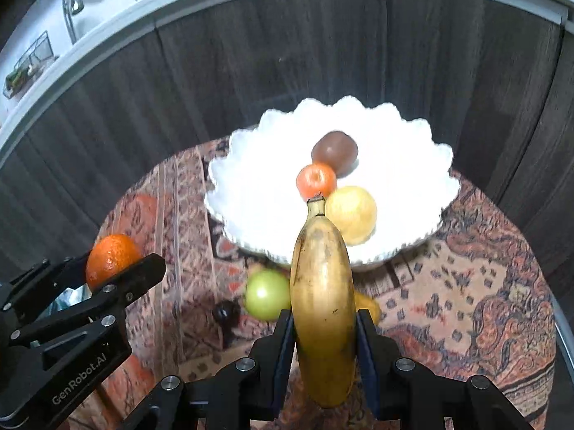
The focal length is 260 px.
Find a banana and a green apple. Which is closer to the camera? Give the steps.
Banana: at (323, 304), depth ≈ 10.1 cm
Green apple: at (265, 294), depth ≈ 21.4 cm
Depths: 10.1 < 21.4
Closer: banana
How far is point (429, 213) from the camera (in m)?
0.24
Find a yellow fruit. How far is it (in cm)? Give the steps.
Pixel: (353, 213)
Edges: (336, 188), (370, 237)
Size in the image = √((370 − 336)² + (237 − 188)²) = 60 px
Real size ≈ 5.7 cm
Depth = focal length × real size ÷ size in the image = 260 × 5.7 ÷ 60 = 24.7 cm
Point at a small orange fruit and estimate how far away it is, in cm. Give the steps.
Pixel: (316, 180)
Edges: (296, 185), (335, 176)
Size in the image = √((335 − 296)² + (185 − 176)²) = 40 px
Real size ≈ 4.7 cm
Depth = focal length × real size ÷ size in the image = 260 × 4.7 ÷ 40 = 30.6 cm
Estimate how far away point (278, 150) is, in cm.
34.2
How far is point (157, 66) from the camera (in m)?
0.30
